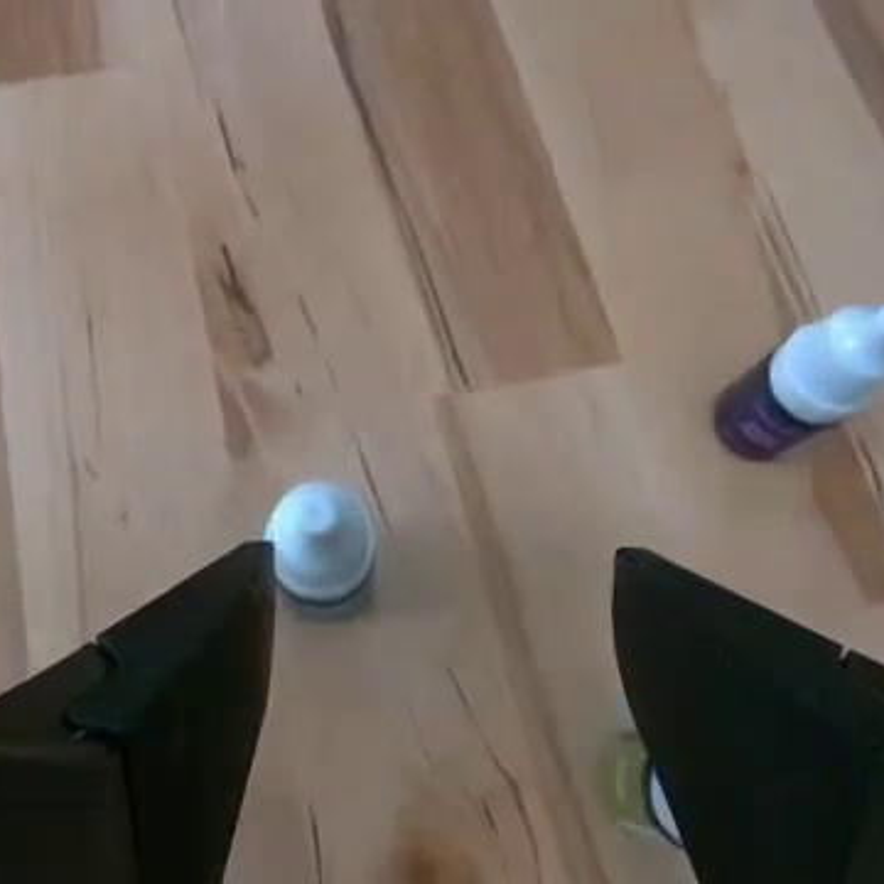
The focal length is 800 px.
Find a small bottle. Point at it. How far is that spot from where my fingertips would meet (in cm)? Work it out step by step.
Where the fingertips would meet: at (460, 588), depth ≈ 11.0 cm
Small bottle: at (818, 376), depth ≈ 14.0 cm
Ahead = object depth − fingertip depth = 14.0 − 11.0 = 3.0 cm
Right of the fingertips ≈ 6.7 cm
Down from the fingertips ≈ -3.2 cm
Total distance = √(ahead² + right² + down²) = √(3.0² + 6.7² + (-3.2)²) = 8.0 cm
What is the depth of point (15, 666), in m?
0.150
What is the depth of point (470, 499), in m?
0.164
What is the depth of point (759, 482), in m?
0.169
